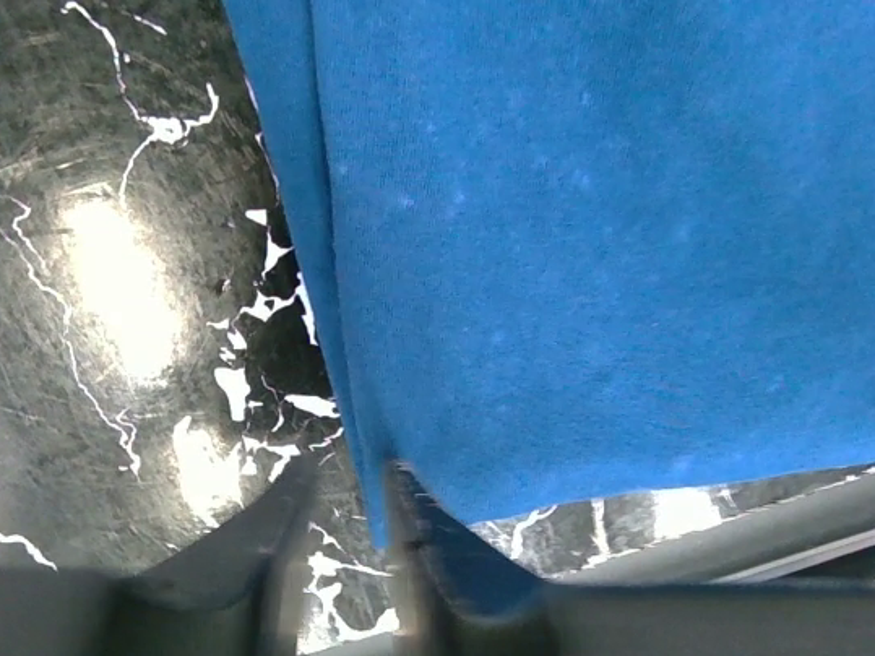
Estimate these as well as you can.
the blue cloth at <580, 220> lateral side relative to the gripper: Right
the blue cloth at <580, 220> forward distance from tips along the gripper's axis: 35 millimeters
